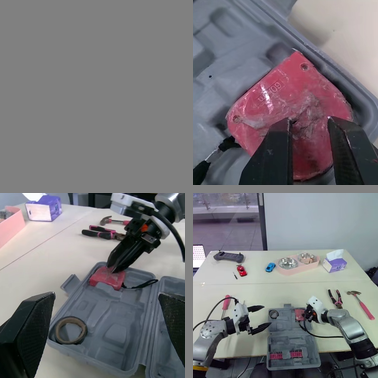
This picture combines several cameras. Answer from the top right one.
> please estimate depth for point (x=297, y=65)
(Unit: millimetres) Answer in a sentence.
Point (x=297, y=65) sits 115 millimetres from the camera.
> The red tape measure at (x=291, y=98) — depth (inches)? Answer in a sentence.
From the lens, the red tape measure at (x=291, y=98) is about 4.3 inches away.
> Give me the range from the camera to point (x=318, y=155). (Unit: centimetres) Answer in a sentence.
In this image, the depth of point (x=318, y=155) is roughly 9.9 centimetres.
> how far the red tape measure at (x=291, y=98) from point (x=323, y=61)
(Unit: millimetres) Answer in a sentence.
A string stretched from the red tape measure at (x=291, y=98) to point (x=323, y=61) would measure 31 millimetres.
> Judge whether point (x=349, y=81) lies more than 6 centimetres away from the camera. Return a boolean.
True
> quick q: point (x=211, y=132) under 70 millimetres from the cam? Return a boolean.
False
